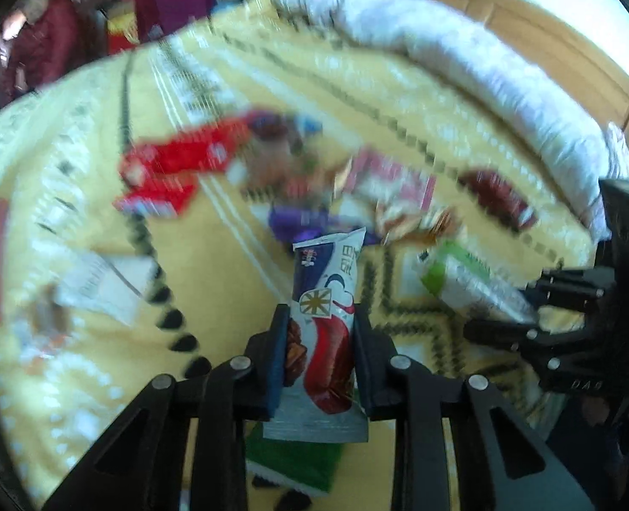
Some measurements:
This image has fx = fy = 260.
[request] Need the farther of pixel column 266, row 382 and pixel column 239, row 227 from the camera.
[reply] pixel column 239, row 227
[request] Who is nearer to the camera, pixel column 165, row 158 or pixel column 362, row 306?
[reply] pixel column 362, row 306
[request] What's the spatial distance between pixel column 169, row 315 and pixel column 165, row 158 in cm?
[reply] 16.3
[request] Need to know the nearer one: pixel column 498, row 196 or pixel column 122, row 266.
[reply] pixel column 122, row 266
[request] Find the depth of pixel column 169, row 315. (Unit: cm)
[reply] 14.4
[request] What's the 3D distance pixel column 362, row 306 to pixel column 122, row 266 in cm?
[reply] 16.2
